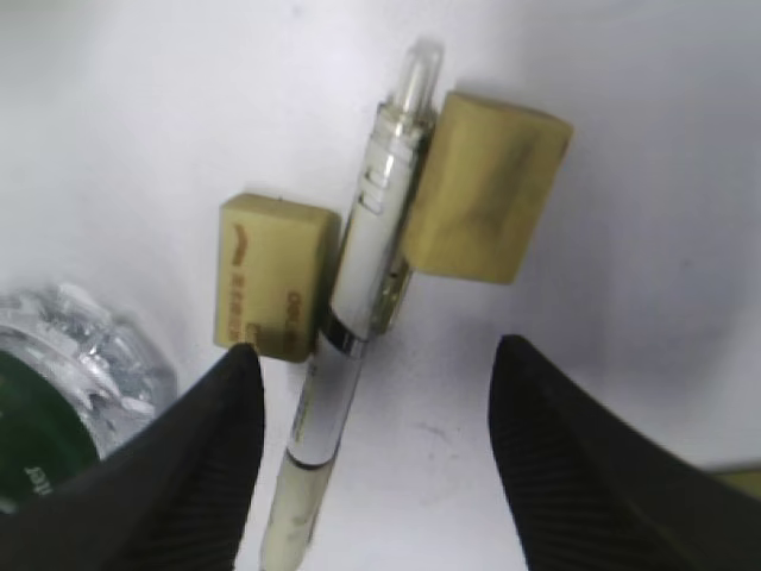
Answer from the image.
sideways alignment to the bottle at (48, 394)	6.4 cm to the left
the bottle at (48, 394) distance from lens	11.4 cm
